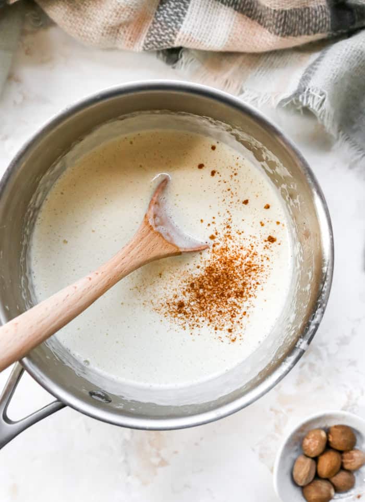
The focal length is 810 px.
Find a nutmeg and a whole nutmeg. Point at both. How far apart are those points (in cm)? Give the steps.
Nutmeg: pixel (314, 442), depth ≈ 56.2 cm
Whole nutmeg: pixel (304, 470), depth ≈ 56.2 cm
Gap in the image plane ≈ 2.1 cm
Depth gap = 56.2 - 56.2 = 0.0 cm
Straight-line distance = √(gap in the image plane² + depth gap²) = √(2.1² + 0.0²) = 2.1 cm
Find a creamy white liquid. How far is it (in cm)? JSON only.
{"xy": [139, 296], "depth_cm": 57.5}
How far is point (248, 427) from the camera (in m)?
0.577
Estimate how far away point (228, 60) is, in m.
0.576
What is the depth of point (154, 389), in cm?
57.9
